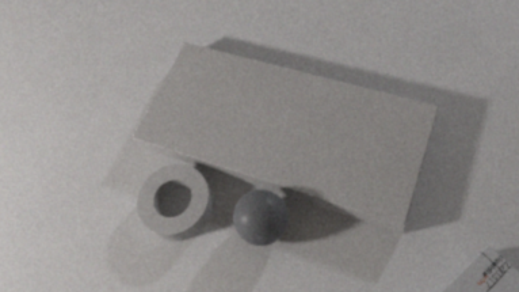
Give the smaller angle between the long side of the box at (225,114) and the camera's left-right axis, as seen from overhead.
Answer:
~23°
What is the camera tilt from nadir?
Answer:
~27°
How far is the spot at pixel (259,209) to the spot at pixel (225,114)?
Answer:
~103 mm
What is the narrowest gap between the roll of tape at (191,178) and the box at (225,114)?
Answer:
~8 mm
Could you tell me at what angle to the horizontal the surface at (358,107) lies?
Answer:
~0°
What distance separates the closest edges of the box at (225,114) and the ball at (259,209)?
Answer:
~8 mm
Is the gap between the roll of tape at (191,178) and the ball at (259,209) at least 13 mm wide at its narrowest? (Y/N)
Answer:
Y
